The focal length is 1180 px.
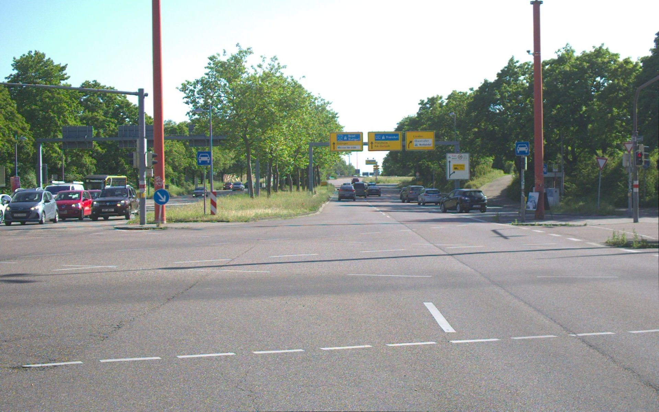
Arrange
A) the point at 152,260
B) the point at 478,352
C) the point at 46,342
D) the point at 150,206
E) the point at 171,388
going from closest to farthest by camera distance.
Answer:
1. the point at 171,388
2. the point at 478,352
3. the point at 46,342
4. the point at 152,260
5. the point at 150,206

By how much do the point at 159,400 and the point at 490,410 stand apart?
8.10 ft

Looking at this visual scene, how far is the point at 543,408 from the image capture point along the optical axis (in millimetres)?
8447

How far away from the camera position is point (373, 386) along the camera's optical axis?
9.34 meters

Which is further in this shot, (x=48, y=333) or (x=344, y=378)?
(x=48, y=333)

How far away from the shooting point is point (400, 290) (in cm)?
1745

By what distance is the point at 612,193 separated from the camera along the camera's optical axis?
7657 cm

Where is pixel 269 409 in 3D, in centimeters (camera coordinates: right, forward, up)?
(-41, 840, -147)

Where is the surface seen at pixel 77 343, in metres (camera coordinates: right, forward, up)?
(-2.48, 11.66, -1.40)

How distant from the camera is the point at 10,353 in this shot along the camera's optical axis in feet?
36.4

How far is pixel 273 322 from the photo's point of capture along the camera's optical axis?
525 inches

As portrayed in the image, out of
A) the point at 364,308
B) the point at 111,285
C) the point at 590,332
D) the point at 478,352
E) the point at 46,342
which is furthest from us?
the point at 111,285

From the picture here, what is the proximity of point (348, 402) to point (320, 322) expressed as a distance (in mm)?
4853

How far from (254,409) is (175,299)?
7.81 m

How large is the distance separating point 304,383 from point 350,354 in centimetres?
161

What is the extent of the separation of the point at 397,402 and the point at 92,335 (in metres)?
4.76

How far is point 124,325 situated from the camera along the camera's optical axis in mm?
13139

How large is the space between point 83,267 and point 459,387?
13.8 meters

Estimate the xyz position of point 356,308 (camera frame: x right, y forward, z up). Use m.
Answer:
(0.36, 14.85, -1.34)

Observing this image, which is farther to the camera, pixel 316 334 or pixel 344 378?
pixel 316 334

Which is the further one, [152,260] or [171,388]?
[152,260]

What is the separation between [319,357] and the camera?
36.0 ft

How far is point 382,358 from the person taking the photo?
1085 centimetres
